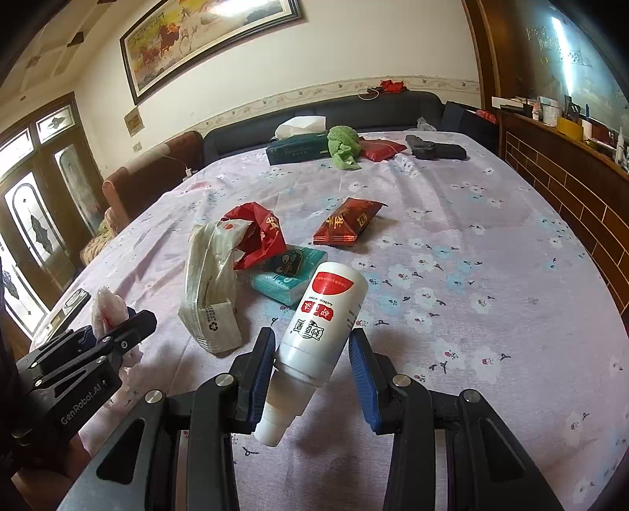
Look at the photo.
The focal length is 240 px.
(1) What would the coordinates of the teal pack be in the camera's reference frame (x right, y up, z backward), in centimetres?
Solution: (-2.2, -0.5, -19.0)
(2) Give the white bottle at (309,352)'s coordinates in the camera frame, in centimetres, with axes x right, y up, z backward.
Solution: (0.0, -3.5, -10.0)
